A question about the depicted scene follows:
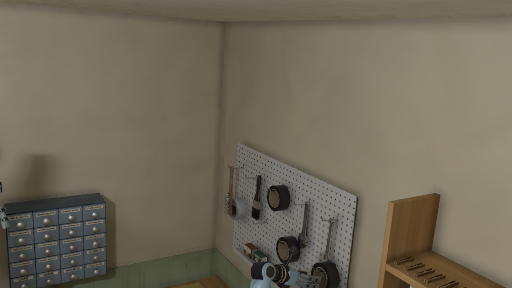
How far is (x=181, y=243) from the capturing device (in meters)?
2.600

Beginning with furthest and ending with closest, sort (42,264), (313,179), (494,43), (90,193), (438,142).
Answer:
(90,193) > (42,264) > (313,179) > (438,142) > (494,43)

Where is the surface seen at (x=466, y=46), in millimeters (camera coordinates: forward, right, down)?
(1222, 579, -268)

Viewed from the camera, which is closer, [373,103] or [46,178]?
[373,103]

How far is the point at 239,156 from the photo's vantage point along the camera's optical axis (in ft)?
7.684

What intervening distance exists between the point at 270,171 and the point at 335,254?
531mm

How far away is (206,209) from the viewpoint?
2635mm

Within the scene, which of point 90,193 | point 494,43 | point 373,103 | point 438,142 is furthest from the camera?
point 90,193

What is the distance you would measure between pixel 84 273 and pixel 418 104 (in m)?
1.737

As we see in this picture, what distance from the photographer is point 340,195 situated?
1.675 meters

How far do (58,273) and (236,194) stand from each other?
3.098ft

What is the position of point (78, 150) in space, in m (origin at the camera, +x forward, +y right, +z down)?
(2.185, -0.873, 0.032)

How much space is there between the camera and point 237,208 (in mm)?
2285

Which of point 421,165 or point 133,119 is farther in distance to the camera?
point 133,119

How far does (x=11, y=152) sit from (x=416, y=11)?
5.956ft

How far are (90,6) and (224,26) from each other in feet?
2.665

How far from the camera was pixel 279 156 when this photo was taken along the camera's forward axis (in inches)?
80.89

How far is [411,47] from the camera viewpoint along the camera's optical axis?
1.380 meters

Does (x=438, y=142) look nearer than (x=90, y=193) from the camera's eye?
Yes

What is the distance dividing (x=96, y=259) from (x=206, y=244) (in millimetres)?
719

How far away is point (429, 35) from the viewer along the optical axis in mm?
1321

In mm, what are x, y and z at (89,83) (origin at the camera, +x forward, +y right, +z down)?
(2142, -803, -292)

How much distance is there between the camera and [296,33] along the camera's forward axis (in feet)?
6.178
